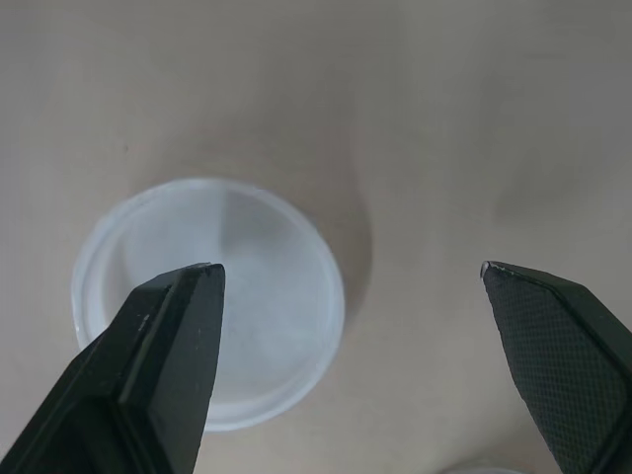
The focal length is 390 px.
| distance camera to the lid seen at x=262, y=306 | 11.1 centimetres |
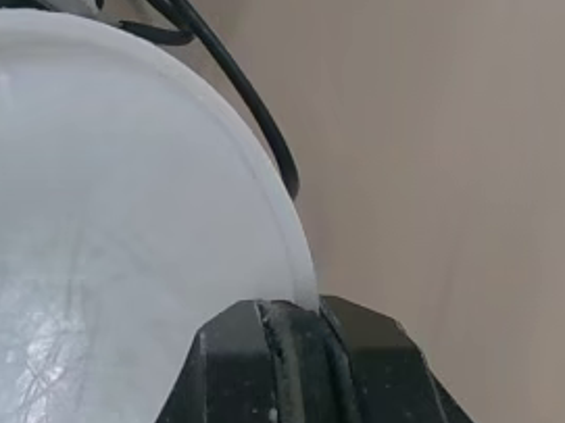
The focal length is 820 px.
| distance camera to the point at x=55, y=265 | 10.6 centimetres |
